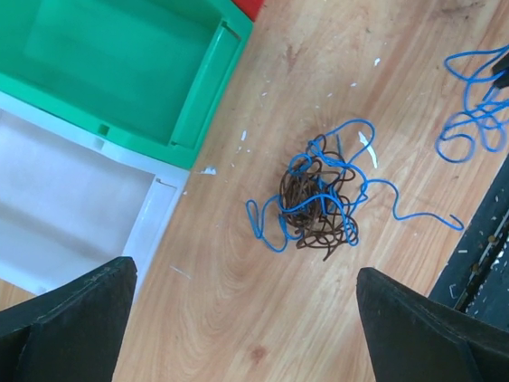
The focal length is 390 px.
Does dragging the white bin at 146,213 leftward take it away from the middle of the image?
yes
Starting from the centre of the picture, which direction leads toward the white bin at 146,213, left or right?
left
